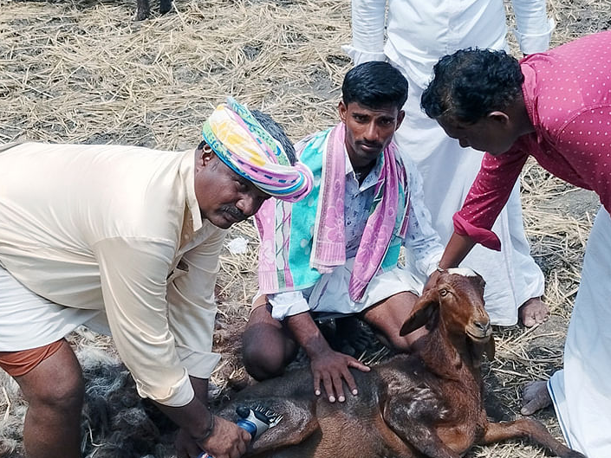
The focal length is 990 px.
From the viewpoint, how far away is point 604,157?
2.95m

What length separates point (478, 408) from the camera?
12.7ft

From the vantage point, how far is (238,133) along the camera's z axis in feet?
8.82

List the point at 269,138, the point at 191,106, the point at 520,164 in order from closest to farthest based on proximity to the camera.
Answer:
the point at 269,138, the point at 520,164, the point at 191,106

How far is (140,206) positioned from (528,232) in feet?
9.81

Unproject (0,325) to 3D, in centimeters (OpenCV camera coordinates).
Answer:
(-94, 30, 314)

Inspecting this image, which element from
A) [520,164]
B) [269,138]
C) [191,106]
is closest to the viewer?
[269,138]

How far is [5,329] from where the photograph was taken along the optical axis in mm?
3146

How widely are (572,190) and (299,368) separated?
8.05ft

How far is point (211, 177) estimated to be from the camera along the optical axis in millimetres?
2778

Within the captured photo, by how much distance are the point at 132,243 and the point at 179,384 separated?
49 centimetres

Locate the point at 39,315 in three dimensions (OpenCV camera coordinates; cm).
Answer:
(-83, 27, 318)

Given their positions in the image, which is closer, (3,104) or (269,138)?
(269,138)

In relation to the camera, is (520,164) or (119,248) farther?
(520,164)

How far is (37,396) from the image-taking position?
318 centimetres

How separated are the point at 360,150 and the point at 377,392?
0.94 meters

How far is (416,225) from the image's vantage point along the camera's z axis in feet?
13.6

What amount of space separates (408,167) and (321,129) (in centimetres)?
252

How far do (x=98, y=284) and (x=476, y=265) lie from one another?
6.16 ft

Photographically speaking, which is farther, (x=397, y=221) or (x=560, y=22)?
(x=560, y=22)

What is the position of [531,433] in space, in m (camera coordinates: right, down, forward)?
(0.90, 0.81, 3.90)

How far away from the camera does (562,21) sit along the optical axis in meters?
7.78

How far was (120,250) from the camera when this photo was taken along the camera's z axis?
2.85 meters
